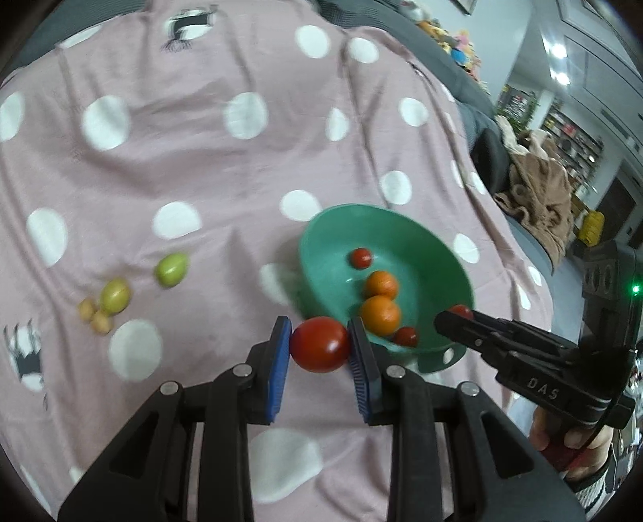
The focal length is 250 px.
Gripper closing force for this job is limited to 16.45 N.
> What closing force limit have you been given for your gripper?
16.45 N
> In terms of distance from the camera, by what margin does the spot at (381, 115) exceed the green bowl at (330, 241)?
about 0.116 meters
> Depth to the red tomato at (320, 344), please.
about 0.107 meters
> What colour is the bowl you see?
Green
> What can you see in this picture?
A black gripper is at a large red tomato beside a bowl of small fruits on a spotted cloth, while another black gripper device reaches in from the right and a few more small fruits lie on the left.
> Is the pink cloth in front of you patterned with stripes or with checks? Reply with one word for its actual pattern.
Dots
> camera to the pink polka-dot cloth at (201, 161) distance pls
about 0.289 meters
